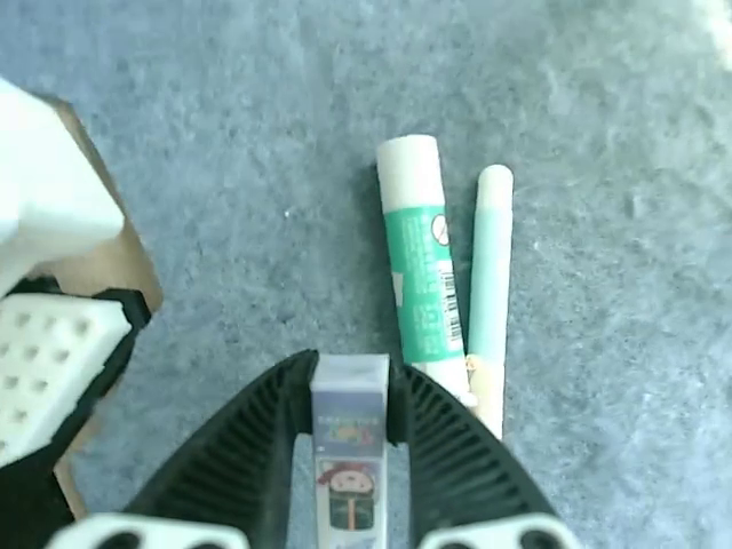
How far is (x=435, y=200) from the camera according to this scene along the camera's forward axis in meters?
0.158

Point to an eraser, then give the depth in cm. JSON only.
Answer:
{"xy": [349, 439], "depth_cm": 11.8}

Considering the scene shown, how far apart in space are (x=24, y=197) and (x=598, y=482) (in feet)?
0.599

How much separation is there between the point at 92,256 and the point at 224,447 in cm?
10.8

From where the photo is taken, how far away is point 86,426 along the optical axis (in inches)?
6.74

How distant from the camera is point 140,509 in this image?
0.077m

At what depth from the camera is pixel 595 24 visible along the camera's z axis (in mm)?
176

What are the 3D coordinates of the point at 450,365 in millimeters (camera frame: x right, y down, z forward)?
(22, 28, 158)

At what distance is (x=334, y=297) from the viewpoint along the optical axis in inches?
6.85

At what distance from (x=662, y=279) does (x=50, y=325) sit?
0.194m

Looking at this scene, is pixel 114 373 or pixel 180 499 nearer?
pixel 180 499

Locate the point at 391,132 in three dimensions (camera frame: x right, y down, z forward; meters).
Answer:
(0.004, -0.048, 0.174)

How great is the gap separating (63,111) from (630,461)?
220mm

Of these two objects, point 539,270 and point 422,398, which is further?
point 539,270

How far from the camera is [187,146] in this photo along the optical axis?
17.2cm

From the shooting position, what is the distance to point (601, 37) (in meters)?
0.176

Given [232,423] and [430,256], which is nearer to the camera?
[232,423]

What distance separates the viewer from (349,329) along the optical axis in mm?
174

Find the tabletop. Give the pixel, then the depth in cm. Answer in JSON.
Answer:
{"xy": [230, 172], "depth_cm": 17.2}
